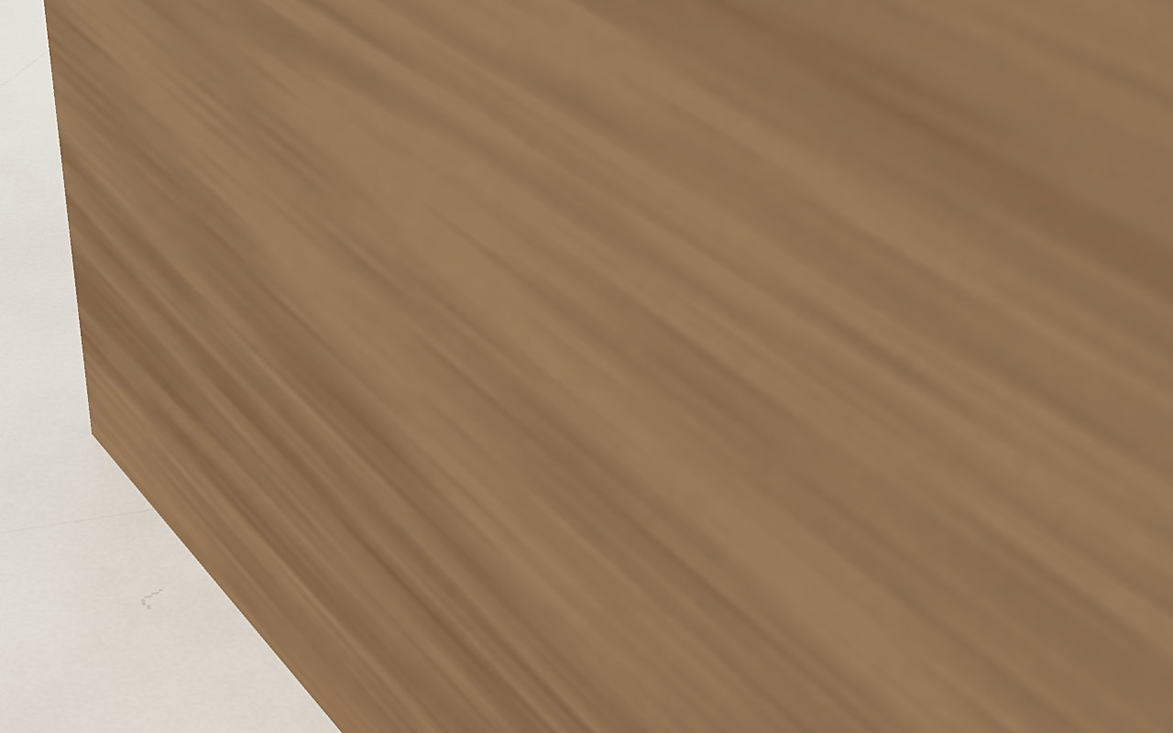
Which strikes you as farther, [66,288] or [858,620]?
[66,288]

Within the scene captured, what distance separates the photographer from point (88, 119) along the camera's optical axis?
0.933 feet

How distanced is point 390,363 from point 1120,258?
0.110m

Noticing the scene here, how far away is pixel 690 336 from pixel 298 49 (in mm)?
72

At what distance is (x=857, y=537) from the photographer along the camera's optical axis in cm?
15.7

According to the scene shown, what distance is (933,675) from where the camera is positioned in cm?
15.4

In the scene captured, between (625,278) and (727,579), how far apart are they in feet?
0.091

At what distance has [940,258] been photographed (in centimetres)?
14.0

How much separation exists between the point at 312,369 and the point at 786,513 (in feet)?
0.299

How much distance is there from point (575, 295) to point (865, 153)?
46 mm

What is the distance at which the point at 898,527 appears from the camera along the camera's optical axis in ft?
0.500

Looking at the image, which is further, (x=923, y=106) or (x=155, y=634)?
(x=155, y=634)

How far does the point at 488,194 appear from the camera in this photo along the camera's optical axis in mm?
192

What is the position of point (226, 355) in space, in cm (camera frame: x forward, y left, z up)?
(26.3, 4.7, 0.2)

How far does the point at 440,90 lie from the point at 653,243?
3.5 cm

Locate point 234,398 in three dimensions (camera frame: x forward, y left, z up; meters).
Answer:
(0.265, 0.047, -0.004)

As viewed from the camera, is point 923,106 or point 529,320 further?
point 529,320

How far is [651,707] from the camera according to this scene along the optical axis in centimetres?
19.3

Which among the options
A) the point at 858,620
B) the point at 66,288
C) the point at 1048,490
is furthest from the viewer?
the point at 66,288

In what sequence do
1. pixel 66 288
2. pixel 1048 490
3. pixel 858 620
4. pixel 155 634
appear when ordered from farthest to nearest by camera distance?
pixel 66 288 → pixel 155 634 → pixel 858 620 → pixel 1048 490

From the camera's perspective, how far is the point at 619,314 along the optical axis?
17.8 centimetres

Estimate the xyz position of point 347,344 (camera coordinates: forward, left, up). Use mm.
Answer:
(230, 27, 3)

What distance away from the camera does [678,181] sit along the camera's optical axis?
165 millimetres
